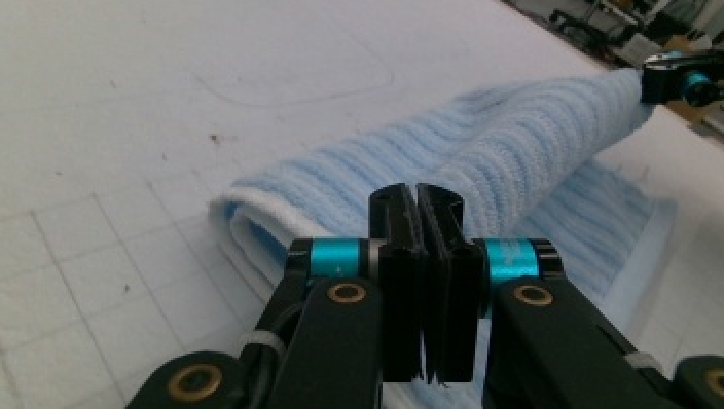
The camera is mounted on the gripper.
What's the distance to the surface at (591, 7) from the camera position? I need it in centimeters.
348.7 cm
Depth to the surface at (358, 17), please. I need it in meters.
0.385 m
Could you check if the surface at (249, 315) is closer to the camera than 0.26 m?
yes
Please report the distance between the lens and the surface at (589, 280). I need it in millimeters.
226 mm
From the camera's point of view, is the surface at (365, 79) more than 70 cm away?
no
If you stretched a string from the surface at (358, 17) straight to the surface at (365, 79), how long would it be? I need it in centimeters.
11.0 cm
